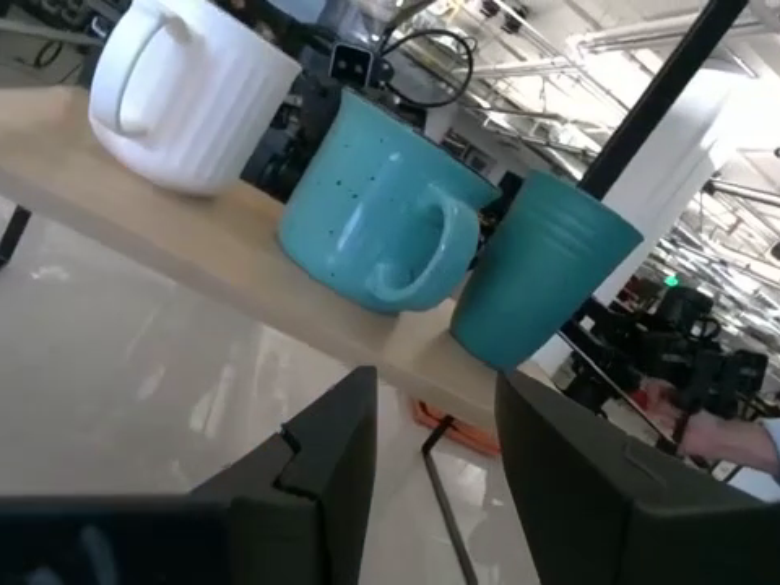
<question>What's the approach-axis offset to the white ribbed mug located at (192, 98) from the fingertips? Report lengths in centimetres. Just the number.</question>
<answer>17.8</answer>
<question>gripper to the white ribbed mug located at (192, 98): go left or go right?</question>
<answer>left</answer>
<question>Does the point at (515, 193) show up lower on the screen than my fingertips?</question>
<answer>no</answer>
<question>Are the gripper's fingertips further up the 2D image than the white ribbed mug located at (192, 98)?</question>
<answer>no</answer>
